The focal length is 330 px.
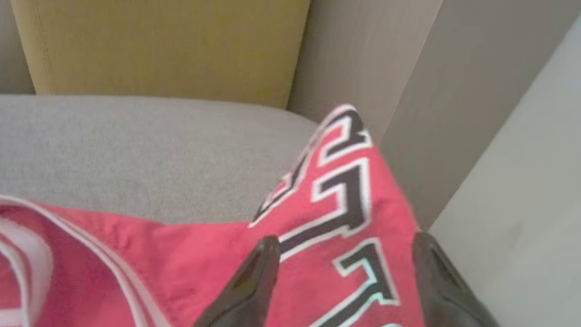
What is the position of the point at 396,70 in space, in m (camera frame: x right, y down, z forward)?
(0.115, -0.101, 0.363)

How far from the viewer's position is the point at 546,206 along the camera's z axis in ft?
1.434

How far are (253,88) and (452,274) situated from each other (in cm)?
42.5

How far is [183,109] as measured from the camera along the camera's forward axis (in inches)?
12.80

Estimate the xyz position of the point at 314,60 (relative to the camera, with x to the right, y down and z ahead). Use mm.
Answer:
(35, -141, 485)

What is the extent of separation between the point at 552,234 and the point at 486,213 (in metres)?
0.108

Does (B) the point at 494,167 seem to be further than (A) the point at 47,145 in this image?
Yes

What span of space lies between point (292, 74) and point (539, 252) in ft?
1.518

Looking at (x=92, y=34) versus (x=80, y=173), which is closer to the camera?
(x=80, y=173)

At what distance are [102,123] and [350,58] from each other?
0.925ft

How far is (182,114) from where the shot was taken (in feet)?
1.033

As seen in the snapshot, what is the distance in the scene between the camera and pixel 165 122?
0.963 ft

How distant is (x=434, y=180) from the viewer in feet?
1.637

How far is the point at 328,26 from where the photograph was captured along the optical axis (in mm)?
454

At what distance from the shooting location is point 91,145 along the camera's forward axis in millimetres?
244

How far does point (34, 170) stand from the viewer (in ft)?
0.693

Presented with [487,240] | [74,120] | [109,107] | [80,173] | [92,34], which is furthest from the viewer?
[487,240]
